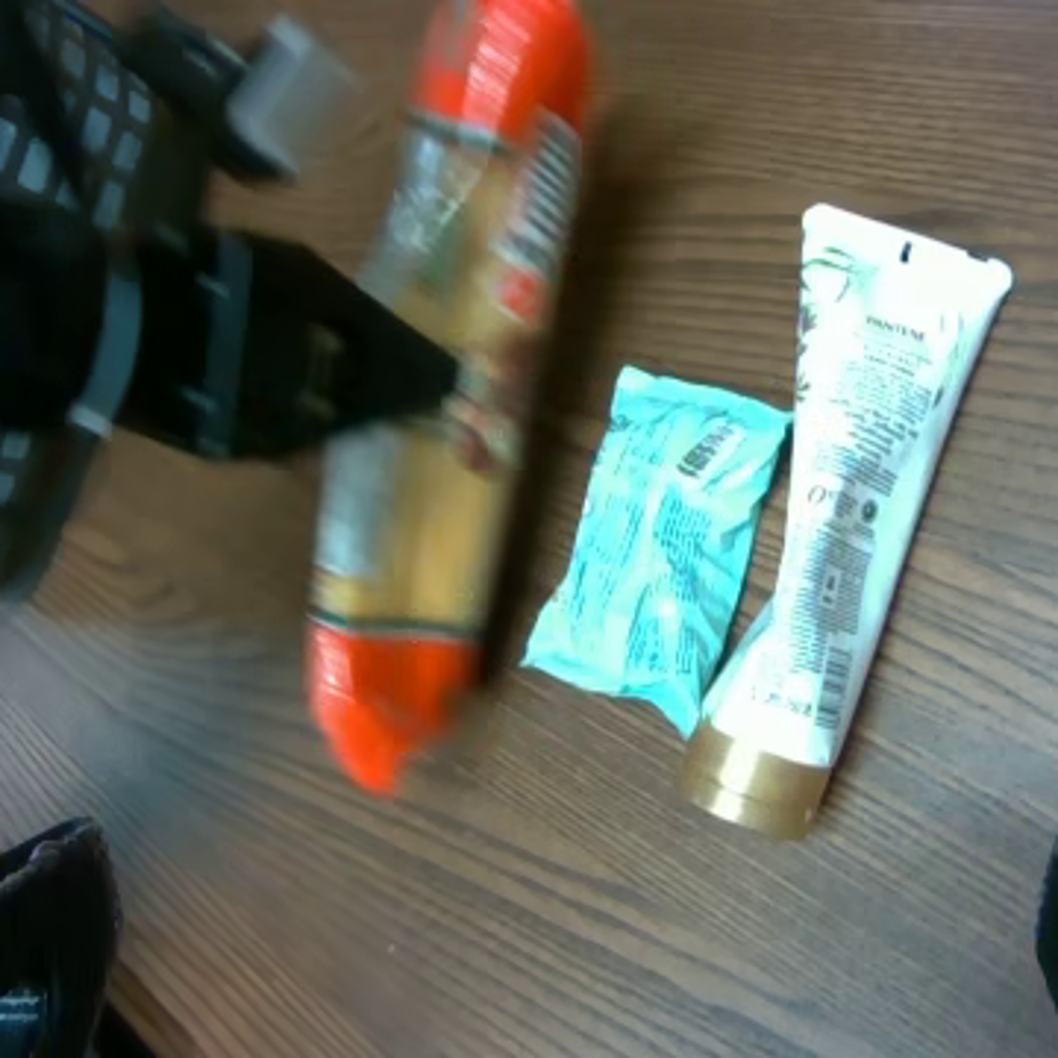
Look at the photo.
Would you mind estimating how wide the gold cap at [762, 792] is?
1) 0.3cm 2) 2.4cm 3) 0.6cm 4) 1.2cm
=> 2)
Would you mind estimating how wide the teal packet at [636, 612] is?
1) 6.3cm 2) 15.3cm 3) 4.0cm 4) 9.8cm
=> 1)
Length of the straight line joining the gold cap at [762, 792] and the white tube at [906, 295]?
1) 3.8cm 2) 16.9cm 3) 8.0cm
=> 2)
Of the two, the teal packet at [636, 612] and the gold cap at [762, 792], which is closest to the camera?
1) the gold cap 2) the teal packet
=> 1)
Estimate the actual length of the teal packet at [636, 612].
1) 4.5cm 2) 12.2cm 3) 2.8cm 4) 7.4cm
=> 2)
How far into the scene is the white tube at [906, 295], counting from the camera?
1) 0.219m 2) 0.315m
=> 2)
